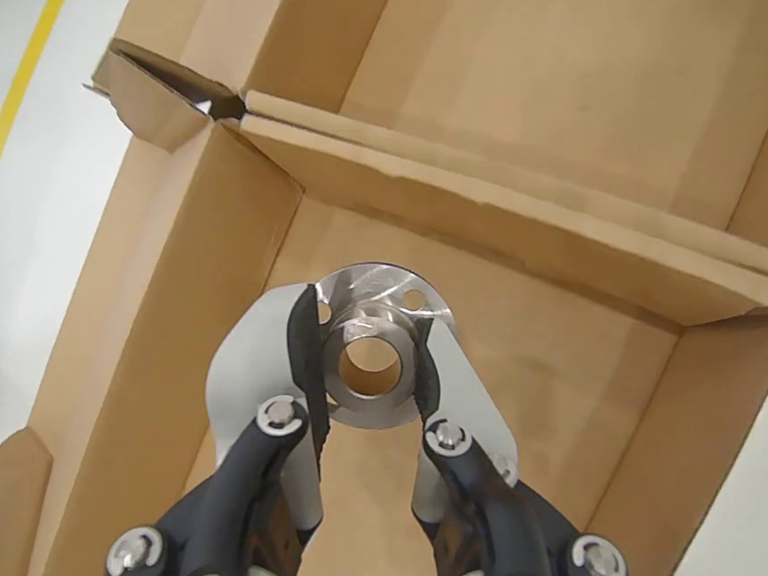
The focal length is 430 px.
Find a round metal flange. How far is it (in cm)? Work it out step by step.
Pixel: (372, 301)
Endpoints: (381, 263), (397, 425)
Span in pixels = sqrt((397 - 381)^2 + (425 - 263)^2) = 163 px
Actual span: about 5.2 cm
Depth = focal length * actual span / span in pixels = 430 * 5.2 / 163 = 13.7 cm
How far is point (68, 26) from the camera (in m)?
1.304
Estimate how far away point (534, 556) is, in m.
0.067
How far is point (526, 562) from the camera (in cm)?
6.6
